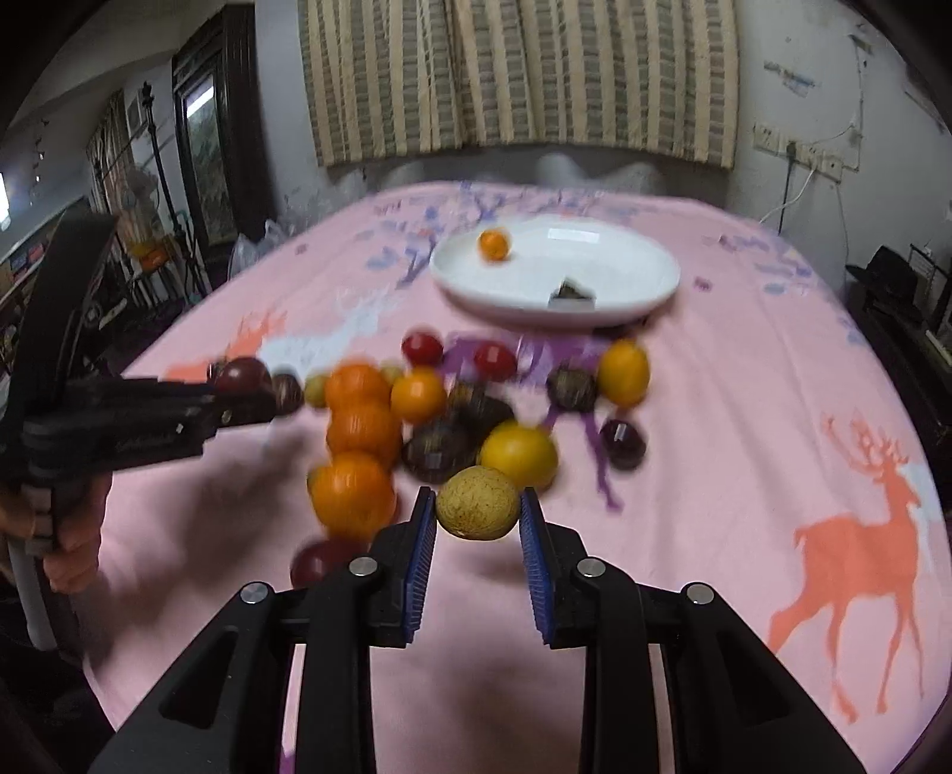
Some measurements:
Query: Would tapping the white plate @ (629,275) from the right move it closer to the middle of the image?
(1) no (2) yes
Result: 2
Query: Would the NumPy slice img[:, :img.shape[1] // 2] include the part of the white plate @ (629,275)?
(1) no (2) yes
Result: 1
